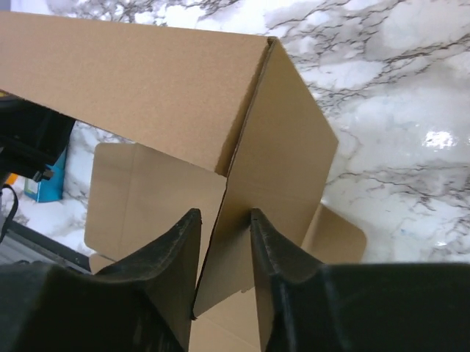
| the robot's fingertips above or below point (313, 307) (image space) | above |
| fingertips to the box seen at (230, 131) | 5.0cm |
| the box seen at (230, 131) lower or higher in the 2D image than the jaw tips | higher |
